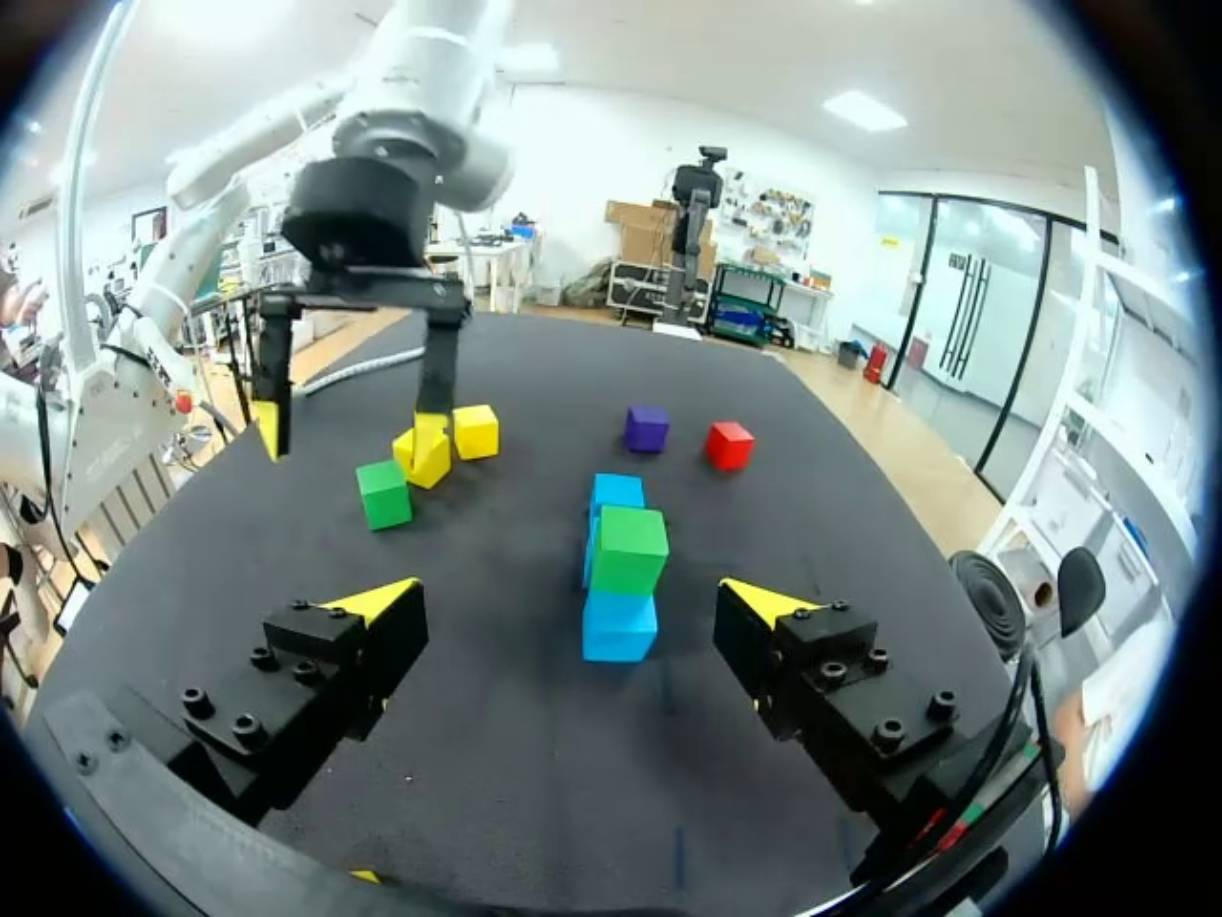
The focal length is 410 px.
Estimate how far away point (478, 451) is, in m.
0.307
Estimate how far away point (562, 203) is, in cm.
371.7
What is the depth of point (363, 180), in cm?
12.1
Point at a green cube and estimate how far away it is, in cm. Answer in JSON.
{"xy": [629, 547], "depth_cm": 16.8}
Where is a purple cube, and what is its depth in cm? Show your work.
Position in the image: (648, 426)
Endpoints: (646, 405), (646, 453)
Apparent span = 453 - 405 = 48 px
True span ≈ 4.1 cm
Depth = focal length * true span / apparent span = 410 * 4.1 / 48 = 35.0 cm
